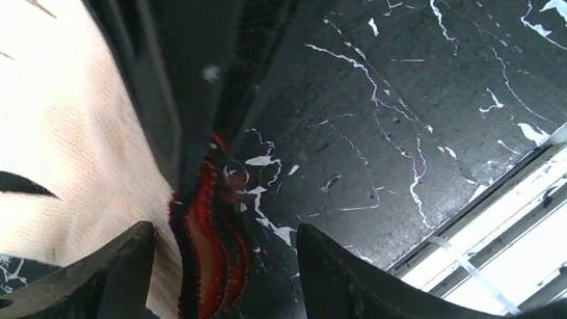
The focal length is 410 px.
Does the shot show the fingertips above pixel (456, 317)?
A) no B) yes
B)
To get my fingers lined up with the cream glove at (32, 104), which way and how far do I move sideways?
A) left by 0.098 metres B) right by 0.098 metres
A)
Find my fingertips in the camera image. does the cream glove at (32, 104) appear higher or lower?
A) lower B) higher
B)
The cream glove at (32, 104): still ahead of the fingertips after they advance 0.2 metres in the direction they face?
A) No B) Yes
A)
